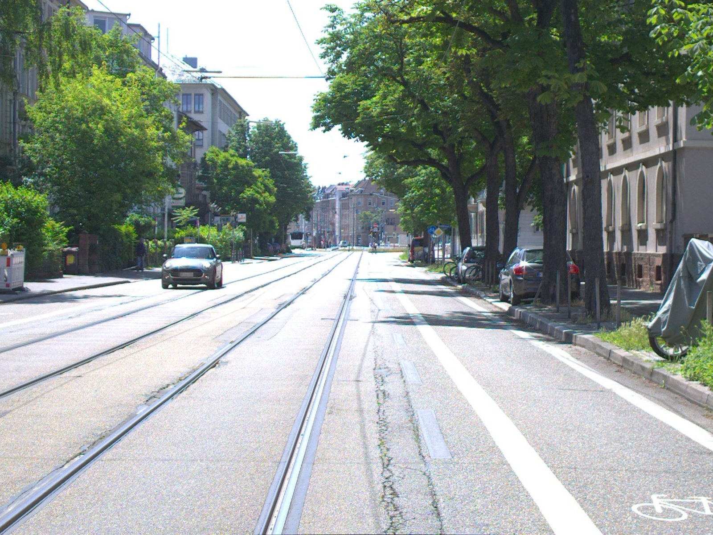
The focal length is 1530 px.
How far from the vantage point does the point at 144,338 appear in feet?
78.1

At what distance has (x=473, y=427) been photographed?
12.7 m

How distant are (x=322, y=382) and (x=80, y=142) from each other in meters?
52.9

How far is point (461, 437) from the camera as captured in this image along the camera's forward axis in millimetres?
12011

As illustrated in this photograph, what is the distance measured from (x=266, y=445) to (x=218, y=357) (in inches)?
336

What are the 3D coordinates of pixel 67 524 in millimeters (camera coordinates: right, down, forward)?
(-1553, 1372, 8223)

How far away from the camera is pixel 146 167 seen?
68158 mm

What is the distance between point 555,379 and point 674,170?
27.4m

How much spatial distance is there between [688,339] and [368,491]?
34.3 ft

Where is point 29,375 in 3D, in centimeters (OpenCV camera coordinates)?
(-368, 121, 1721)

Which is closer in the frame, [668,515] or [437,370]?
[668,515]

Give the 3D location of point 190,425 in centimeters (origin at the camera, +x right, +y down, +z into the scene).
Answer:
(-139, 131, 1273)

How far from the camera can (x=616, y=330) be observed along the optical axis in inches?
1033

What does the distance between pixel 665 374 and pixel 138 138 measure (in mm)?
52136

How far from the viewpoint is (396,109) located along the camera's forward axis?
201 ft

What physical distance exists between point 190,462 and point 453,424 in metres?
3.15

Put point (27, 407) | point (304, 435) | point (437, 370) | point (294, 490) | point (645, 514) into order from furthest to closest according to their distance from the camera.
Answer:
point (437, 370), point (27, 407), point (304, 435), point (294, 490), point (645, 514)

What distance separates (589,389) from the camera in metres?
16.9

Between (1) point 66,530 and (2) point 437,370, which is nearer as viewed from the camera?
(1) point 66,530

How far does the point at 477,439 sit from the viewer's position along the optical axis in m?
12.0

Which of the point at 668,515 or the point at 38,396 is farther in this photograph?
the point at 38,396

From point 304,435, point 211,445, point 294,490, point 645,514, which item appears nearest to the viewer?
point 645,514

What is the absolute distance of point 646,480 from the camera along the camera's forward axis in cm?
1020
